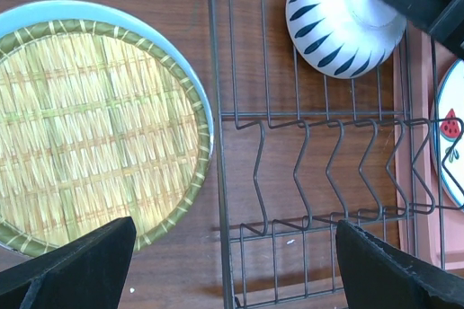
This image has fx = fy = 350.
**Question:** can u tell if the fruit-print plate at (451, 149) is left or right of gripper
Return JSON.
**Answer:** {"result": "right"}

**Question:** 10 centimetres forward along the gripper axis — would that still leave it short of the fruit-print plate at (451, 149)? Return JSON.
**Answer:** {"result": true}

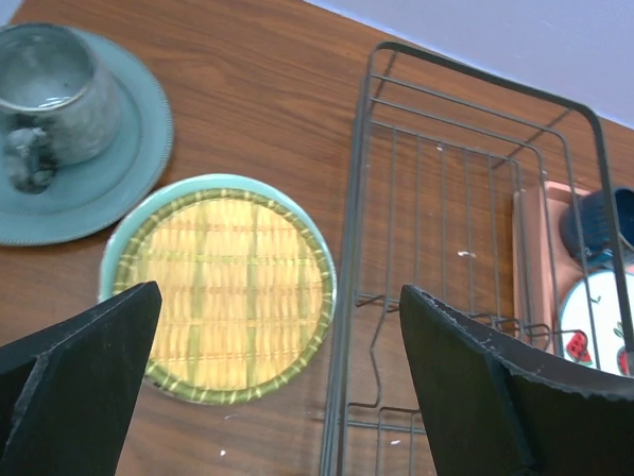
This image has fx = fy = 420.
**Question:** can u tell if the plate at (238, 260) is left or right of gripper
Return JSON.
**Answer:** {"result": "left"}

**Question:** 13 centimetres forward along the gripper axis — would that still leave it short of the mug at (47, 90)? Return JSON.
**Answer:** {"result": true}

